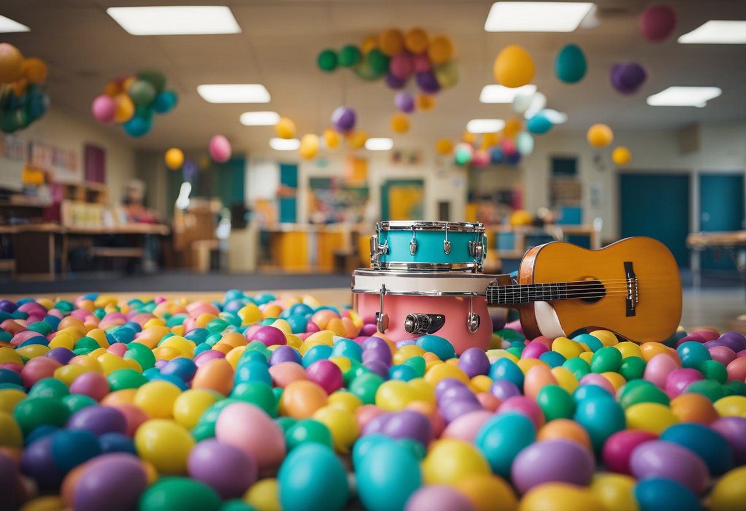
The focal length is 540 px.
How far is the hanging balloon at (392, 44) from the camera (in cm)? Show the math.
Endpoints: (391, 28), (391, 56)
Actual size ≈ 24.4 cm
Size in the image = 56 - 28 = 28 px
Depth = focal length · actual size / size in the image = 540 · 24.4 / 28 = 470.6 cm
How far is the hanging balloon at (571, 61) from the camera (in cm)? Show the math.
Endpoints: (570, 43), (570, 84)
Actual size ≈ 33.6 cm
Size in the image = 84 - 43 = 41 px
Depth = focal length · actual size / size in the image = 540 · 33.6 / 41 = 442.5 cm
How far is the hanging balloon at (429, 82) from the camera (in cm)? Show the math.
Endpoints: (423, 72), (432, 93)
Actual size ≈ 21.6 cm
Size in the image = √((432 - 423)² + (93 - 72)²) = 23 px
Depth = focal length · actual size / size in the image = 540 · 21.6 / 23 = 507.1 cm
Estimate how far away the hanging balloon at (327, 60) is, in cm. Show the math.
Endpoints: (327, 48), (327, 72)
Actual size ≈ 21.6 cm
Size in the image = 72 - 48 = 24 px
Depth = focal length · actual size / size in the image = 540 · 21.6 / 24 = 486.0 cm
